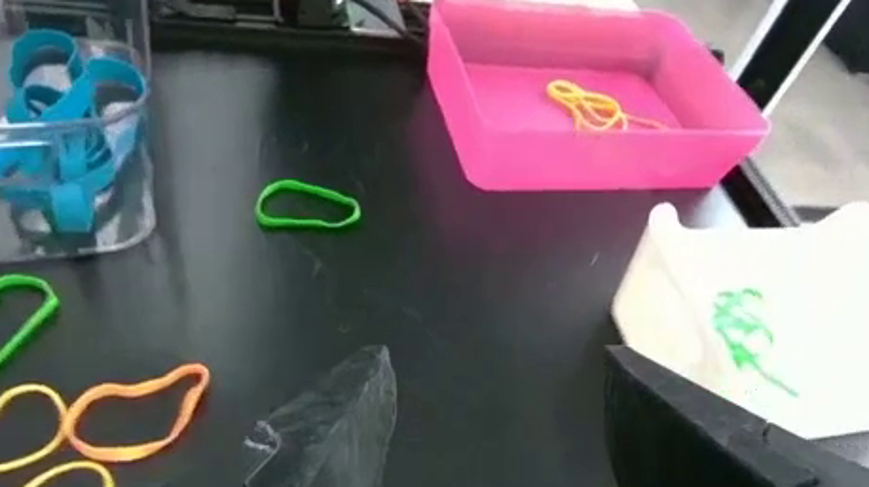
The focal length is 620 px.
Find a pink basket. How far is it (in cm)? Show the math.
Location: (509, 46)
Opposite edges: (435, 93), (744, 93)
Size in pixels = 744 - 435 = 309 px
Physical size: about 26.3 cm
Depth = focal length * physical size / size in pixels = 620 * 26.3 / 309 = 52.8 cm
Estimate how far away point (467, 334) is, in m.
0.386
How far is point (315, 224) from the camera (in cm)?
41.4
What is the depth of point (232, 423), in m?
0.318
